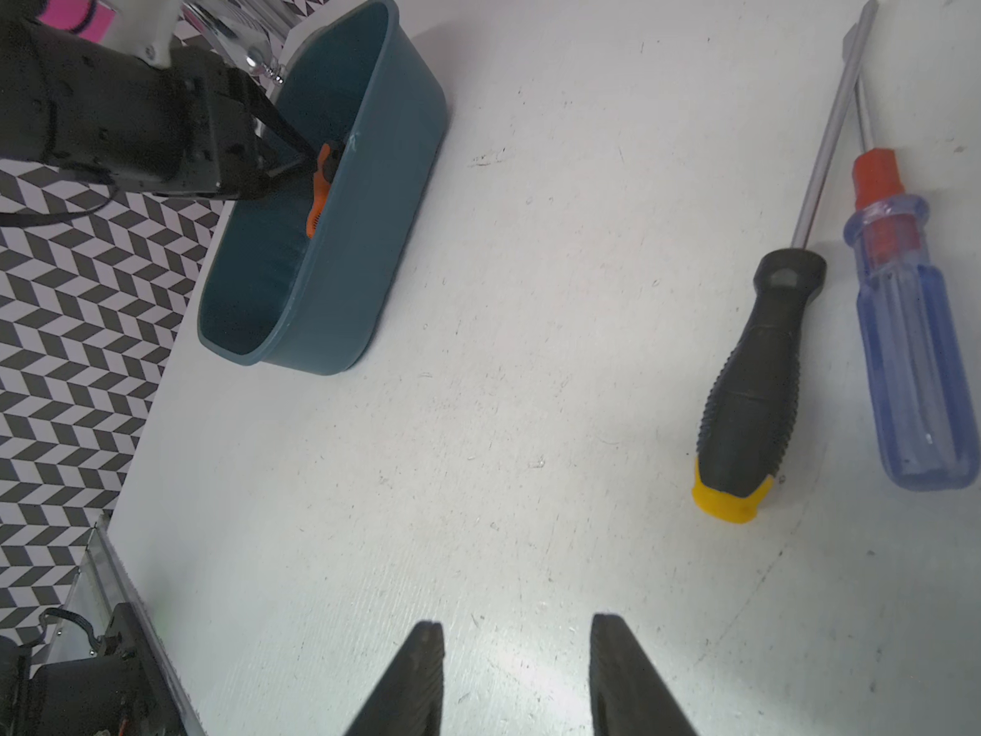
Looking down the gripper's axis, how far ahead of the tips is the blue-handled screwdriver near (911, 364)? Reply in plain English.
To be level with the blue-handled screwdriver near (911, 364), the gripper must still advance 44 millimetres.
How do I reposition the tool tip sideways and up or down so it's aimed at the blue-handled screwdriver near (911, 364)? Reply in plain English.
Relative to where the gripper currently aims, the blue-handled screwdriver near (911, 364) lies 111 millimetres to the right and 43 millimetres up.
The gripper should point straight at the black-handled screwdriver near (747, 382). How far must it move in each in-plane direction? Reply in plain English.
To center the black-handled screwdriver near (747, 382) on the tool axis, the gripper moves 78 millimetres to the right and 31 millimetres up.
